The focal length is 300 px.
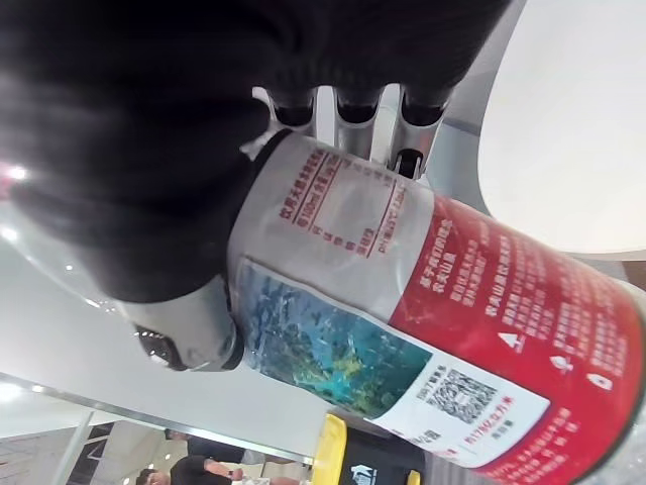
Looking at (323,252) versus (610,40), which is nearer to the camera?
(323,252)

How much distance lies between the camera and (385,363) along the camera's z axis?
7.7cm

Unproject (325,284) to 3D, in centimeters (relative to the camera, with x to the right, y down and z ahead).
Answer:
(0.3, 0.7, 7.5)

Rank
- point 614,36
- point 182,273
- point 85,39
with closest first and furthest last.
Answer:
1. point 85,39
2. point 182,273
3. point 614,36

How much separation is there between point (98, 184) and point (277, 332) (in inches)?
2.06

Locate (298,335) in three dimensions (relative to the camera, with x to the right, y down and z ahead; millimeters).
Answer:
(-4, 21, 79)

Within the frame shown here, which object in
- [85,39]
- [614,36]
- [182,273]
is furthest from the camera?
[614,36]

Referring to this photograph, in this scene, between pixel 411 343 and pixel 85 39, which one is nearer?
pixel 85 39

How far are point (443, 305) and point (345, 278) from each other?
0.082 feet

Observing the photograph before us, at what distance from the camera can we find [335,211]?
0.260 feet

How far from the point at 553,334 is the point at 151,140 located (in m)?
0.096

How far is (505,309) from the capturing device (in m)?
0.076

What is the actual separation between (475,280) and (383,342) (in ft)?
0.094

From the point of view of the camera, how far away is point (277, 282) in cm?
7.5

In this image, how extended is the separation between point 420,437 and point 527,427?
2.7 cm

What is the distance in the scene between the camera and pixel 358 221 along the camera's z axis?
0.079m

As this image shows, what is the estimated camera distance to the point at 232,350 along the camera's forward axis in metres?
0.085

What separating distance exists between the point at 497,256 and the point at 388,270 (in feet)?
0.102

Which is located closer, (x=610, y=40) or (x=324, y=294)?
(x=324, y=294)

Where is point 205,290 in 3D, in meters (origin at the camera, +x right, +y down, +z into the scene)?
(-0.025, 0.008, 0.069)

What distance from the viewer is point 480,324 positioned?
0.074 metres

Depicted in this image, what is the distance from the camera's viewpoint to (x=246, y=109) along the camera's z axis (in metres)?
0.050

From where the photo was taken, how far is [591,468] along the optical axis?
0.075 metres
